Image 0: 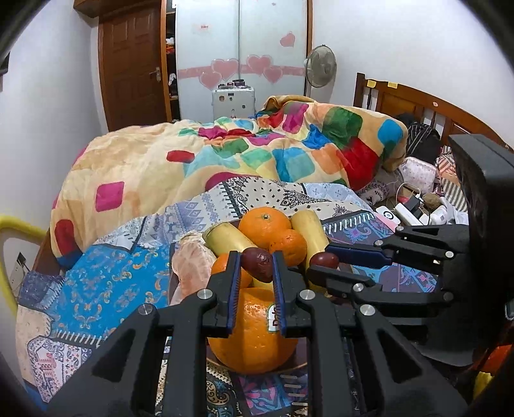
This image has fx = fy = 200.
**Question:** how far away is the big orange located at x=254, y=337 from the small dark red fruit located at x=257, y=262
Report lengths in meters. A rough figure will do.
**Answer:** It comes to 0.05 m.

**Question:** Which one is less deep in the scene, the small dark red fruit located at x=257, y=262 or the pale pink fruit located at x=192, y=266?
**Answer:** Looks like the small dark red fruit.

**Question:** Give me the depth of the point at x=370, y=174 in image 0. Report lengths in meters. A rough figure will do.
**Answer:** 0.53 m from the camera.

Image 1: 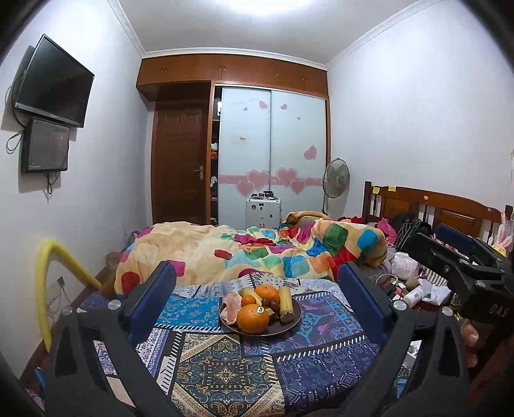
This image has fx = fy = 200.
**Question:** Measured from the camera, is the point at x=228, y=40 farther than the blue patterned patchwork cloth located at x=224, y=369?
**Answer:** yes

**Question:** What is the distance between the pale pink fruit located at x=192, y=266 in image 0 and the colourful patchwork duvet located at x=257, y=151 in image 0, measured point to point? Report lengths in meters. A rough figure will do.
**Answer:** approx 0.45 m

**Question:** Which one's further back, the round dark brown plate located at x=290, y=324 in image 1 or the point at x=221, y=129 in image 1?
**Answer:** I think the point at x=221, y=129 in image 1.

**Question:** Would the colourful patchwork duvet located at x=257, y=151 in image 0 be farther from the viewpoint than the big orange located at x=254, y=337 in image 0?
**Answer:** yes

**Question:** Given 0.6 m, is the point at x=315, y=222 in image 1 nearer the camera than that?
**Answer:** no

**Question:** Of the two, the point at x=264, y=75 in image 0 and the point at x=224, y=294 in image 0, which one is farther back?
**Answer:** It's the point at x=264, y=75 in image 0.

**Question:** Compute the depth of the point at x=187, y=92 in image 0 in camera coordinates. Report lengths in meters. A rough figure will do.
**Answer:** Close to 1.58 m.

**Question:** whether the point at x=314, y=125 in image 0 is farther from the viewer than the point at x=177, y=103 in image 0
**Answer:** no

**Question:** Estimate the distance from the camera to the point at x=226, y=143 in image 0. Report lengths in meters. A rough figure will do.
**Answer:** Looks like 0.65 m.

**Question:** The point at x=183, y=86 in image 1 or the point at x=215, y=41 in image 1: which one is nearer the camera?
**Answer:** The point at x=215, y=41 in image 1 is closer.

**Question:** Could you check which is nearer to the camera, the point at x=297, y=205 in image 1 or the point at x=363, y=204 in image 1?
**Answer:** The point at x=363, y=204 in image 1 is closer to the camera.

